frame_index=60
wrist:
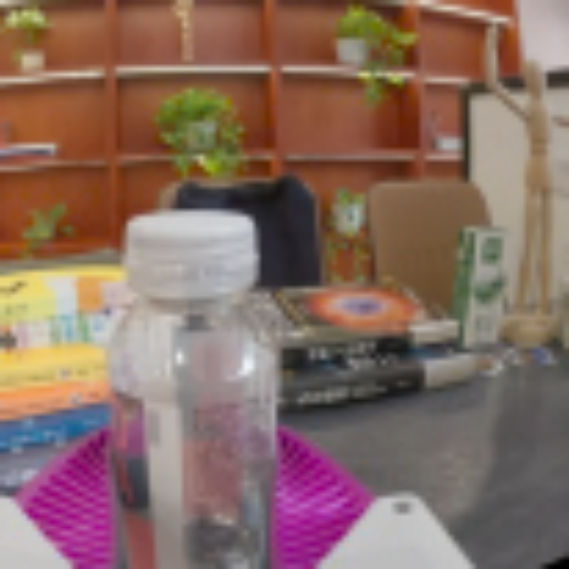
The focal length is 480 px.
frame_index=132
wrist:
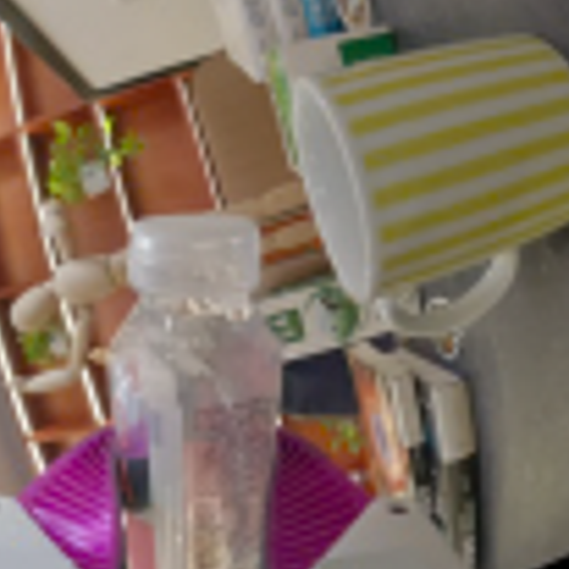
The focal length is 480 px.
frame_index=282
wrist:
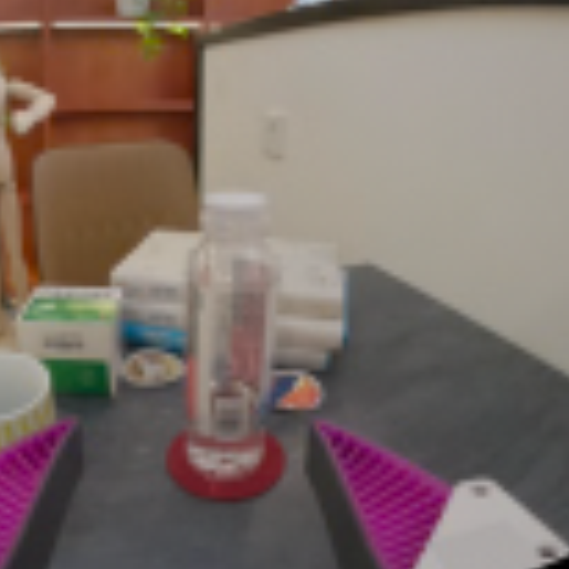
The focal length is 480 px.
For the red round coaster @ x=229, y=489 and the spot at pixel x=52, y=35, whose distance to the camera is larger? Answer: The spot at pixel x=52, y=35
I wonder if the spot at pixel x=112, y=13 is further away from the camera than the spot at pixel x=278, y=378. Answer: Yep
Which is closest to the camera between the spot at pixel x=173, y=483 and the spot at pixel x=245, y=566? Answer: The spot at pixel x=245, y=566
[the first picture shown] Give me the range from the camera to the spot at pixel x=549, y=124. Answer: Approximately 46.4 centimeters
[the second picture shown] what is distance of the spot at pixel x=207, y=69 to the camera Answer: Approximately 97.3 centimeters
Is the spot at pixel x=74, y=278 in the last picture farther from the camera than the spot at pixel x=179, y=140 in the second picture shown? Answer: Nope
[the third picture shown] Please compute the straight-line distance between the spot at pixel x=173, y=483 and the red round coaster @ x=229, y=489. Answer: Approximately 3.9 centimeters
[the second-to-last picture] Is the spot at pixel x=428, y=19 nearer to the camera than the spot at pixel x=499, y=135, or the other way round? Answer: The spot at pixel x=499, y=135
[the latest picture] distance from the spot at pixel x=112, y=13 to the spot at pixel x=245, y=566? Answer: Approximately 247.0 centimeters
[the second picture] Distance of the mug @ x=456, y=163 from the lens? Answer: Approximately 12.9 centimeters
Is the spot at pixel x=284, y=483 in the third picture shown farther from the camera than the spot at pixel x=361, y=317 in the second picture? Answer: Nope
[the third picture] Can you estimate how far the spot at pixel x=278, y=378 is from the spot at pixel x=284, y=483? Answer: Approximately 13.7 centimeters
